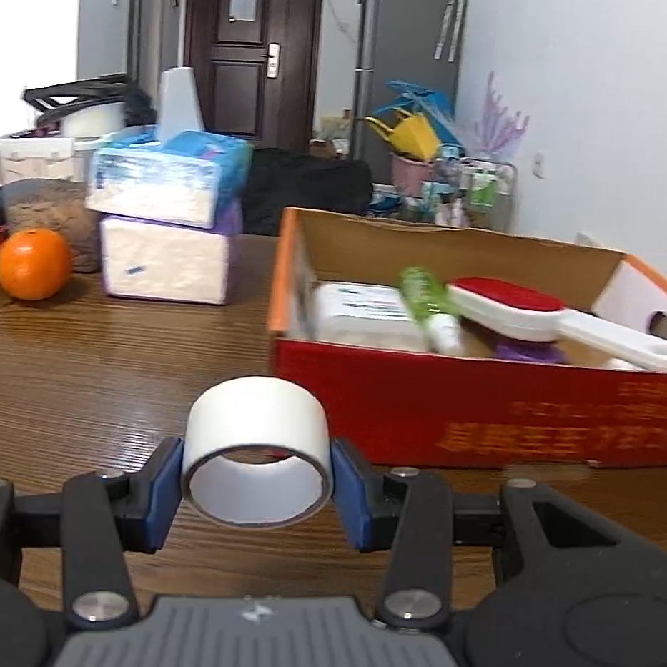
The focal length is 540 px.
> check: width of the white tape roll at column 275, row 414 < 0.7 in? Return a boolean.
False
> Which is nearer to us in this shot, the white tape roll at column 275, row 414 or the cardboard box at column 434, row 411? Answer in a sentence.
When the white tape roll at column 275, row 414 and the cardboard box at column 434, row 411 are compared by distance to the camera, the closer is the white tape roll.
